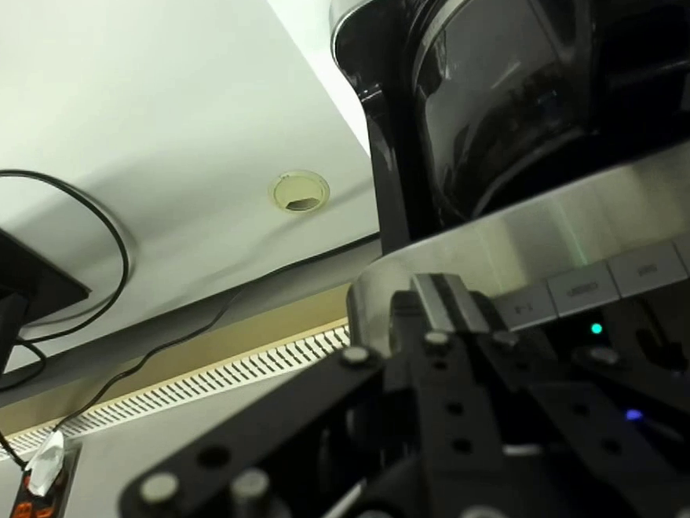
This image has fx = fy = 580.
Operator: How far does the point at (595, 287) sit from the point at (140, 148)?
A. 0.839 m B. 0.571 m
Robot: B. 0.571 m
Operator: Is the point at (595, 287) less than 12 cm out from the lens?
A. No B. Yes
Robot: A. No
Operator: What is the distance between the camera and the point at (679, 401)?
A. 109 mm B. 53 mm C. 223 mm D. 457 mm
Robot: A. 109 mm
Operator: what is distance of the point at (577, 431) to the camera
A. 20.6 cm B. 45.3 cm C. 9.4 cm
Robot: C. 9.4 cm
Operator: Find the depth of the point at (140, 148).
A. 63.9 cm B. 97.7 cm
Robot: A. 63.9 cm
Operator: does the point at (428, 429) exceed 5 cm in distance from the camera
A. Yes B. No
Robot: A. Yes
